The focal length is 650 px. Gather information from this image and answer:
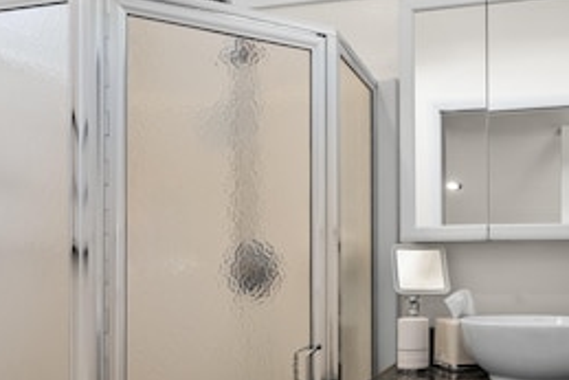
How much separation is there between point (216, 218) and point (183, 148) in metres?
0.18

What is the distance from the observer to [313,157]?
1.73 meters

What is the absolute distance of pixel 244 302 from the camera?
63.4 inches

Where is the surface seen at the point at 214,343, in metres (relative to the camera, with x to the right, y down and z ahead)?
(-0.16, 0.37, 1.57)

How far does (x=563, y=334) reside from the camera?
1.49 metres

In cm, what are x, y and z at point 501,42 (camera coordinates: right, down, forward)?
(71, -47, 212)

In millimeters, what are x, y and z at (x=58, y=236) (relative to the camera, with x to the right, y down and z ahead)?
(-480, 107, 1475)

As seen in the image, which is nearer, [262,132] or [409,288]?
[262,132]

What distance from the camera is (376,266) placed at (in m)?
2.15

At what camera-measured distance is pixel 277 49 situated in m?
1.73

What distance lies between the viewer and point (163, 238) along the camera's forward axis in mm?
1532

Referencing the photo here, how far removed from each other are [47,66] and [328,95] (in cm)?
68

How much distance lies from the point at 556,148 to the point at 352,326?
85 cm

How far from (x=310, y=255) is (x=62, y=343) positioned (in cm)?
62

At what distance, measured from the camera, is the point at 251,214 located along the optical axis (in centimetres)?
163

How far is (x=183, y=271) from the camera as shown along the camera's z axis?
1547 millimetres

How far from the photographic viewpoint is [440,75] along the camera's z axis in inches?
85.6

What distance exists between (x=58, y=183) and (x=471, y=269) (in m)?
1.27

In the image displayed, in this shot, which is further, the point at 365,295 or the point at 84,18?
the point at 365,295

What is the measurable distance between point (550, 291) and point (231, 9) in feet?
4.12
